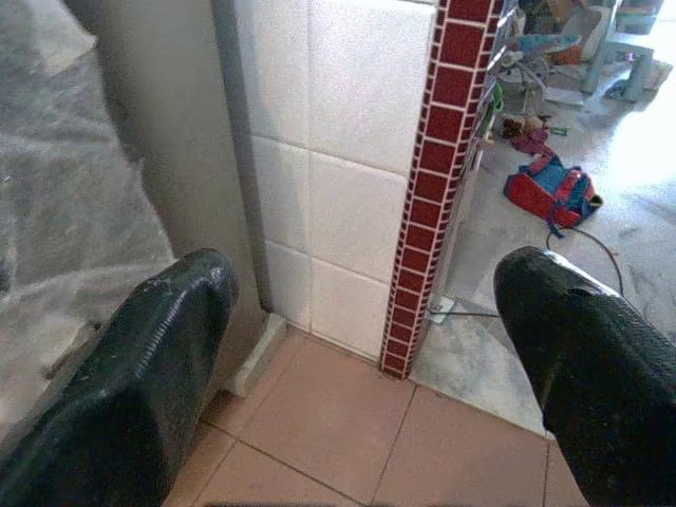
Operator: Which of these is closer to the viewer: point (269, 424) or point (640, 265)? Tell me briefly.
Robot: Of point (640, 265) and point (269, 424), the one nearer the lens is point (269, 424).
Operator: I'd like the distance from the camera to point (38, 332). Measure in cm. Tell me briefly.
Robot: The range from the camera to point (38, 332) is 32.2 centimetres.
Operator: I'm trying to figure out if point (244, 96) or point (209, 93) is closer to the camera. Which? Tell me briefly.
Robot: For point (244, 96) versus point (209, 93), closer to the camera is point (209, 93).
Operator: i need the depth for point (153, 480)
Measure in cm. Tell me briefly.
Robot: In this image, the depth of point (153, 480) is roughly 6.5 centimetres.
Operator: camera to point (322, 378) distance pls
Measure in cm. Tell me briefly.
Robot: From the lens, point (322, 378) is about 92.5 centimetres away.
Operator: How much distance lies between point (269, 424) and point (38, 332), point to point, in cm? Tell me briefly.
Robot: As the crow flies, point (269, 424) to point (38, 332) is 60.9 centimetres.
